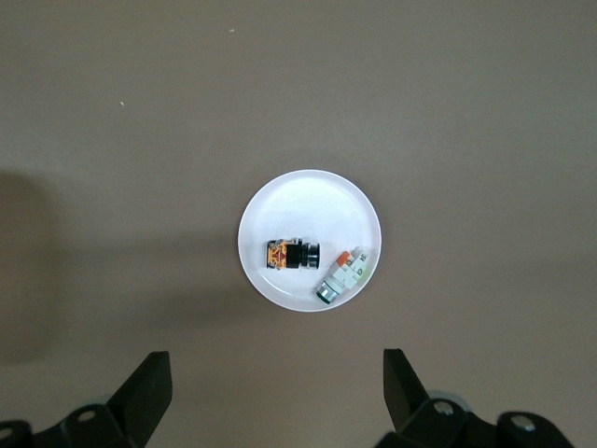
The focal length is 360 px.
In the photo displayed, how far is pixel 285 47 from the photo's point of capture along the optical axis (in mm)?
455

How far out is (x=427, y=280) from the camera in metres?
0.49

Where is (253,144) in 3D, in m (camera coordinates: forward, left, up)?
(0.466, 0.061, 0.105)

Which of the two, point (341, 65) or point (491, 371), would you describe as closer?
point (341, 65)

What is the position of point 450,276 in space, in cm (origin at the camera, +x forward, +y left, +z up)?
(49.2, -20.4, -7.0)

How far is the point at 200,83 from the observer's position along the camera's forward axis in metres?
0.46

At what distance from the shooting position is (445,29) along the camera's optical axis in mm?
460

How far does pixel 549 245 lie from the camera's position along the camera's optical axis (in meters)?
0.49

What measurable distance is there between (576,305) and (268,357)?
0.44 meters

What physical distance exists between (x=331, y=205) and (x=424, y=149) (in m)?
0.14

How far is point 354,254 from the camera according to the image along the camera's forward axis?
0.46 meters

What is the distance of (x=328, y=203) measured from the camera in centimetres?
47.2

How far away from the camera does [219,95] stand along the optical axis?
45.8cm

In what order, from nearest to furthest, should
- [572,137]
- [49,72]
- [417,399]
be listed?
[417,399] < [49,72] < [572,137]

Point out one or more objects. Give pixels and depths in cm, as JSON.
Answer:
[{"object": "small white plate", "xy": [280, 201], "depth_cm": 46.9}, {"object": "orange switch", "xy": [289, 254], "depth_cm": 45.0}]

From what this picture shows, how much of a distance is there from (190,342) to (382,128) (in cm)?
38.4

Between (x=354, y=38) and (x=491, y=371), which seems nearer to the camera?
(x=354, y=38)

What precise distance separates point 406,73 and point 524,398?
483mm
